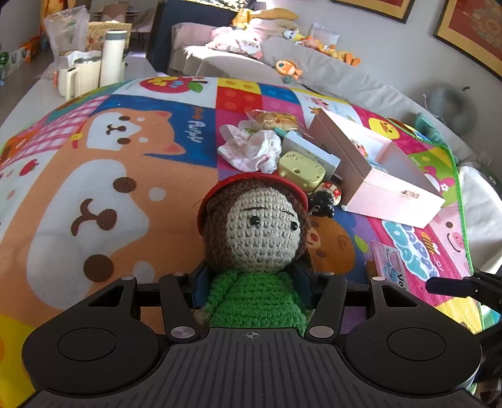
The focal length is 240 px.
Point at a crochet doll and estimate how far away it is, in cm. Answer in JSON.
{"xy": [253, 225], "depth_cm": 12.4}
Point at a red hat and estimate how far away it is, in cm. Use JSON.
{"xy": [276, 180], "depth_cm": 14.3}
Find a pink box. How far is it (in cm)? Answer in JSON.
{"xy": [401, 196], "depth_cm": 27.7}
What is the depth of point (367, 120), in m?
0.597
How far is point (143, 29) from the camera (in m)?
2.658
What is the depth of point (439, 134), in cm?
79.4
